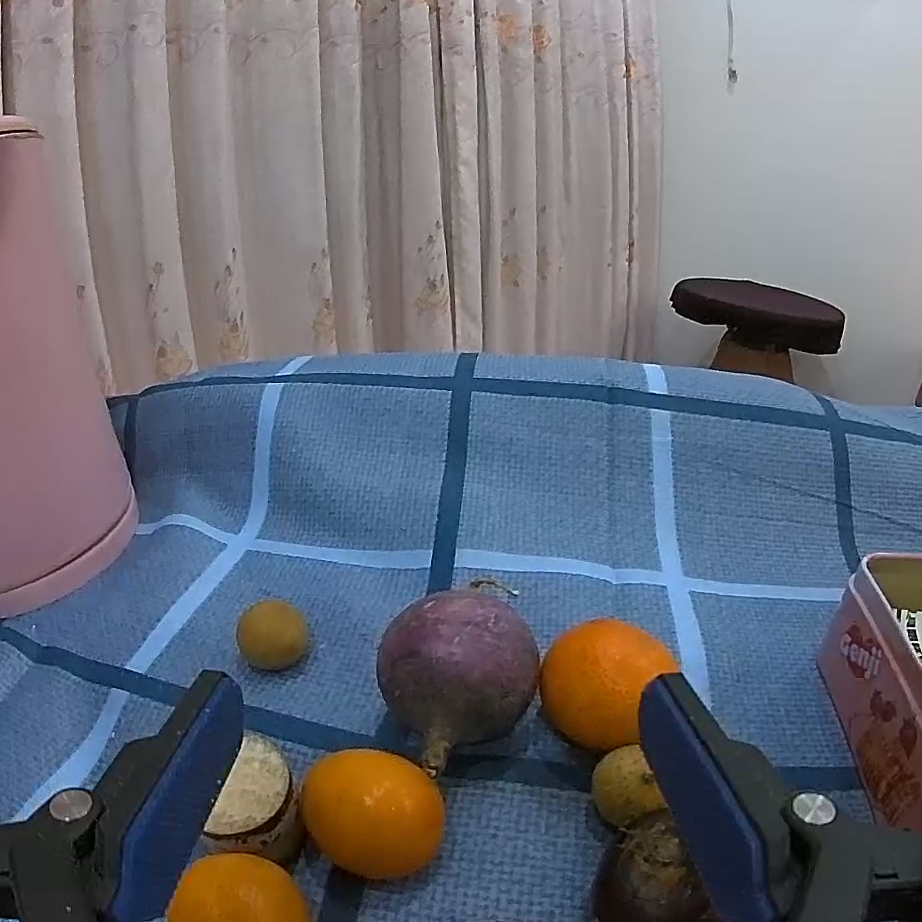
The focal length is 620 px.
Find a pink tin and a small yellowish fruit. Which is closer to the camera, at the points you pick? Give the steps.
Pink tin: at (880, 727), depth ≈ 15.9 cm
Small yellowish fruit: at (271, 632), depth ≈ 21.6 cm
Depths: 15.9 < 21.6
Closer to the camera: pink tin
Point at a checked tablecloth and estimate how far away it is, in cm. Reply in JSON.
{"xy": [631, 467], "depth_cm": 29.6}
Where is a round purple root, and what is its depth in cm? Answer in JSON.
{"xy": [458, 678], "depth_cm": 16.9}
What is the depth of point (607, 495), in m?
0.291
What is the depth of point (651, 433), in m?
0.298
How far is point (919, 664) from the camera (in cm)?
14.5
